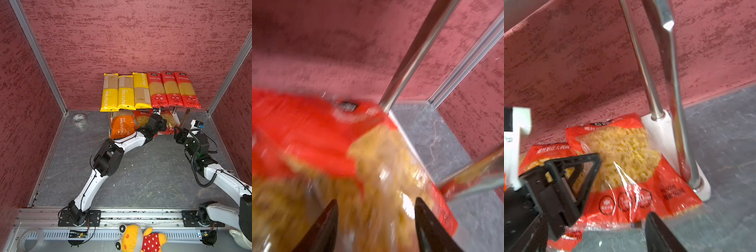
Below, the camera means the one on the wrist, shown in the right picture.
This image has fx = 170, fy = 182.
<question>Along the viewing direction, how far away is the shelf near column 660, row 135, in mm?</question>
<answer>349 millimeters.</answer>
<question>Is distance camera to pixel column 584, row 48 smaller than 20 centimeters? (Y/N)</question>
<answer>N.</answer>
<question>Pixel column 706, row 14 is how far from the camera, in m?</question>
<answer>0.388 meters.</answer>
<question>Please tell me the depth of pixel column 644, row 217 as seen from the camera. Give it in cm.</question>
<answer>22.1 centimeters.</answer>
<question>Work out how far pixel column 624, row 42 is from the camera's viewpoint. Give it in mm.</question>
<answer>391 millimeters.</answer>
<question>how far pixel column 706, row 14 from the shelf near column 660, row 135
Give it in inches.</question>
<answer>10.0 inches.</answer>
